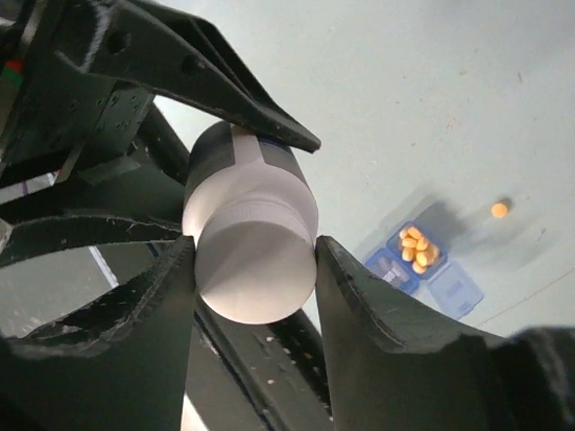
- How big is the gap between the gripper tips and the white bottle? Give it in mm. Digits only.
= 17
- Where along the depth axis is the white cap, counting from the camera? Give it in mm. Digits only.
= 136
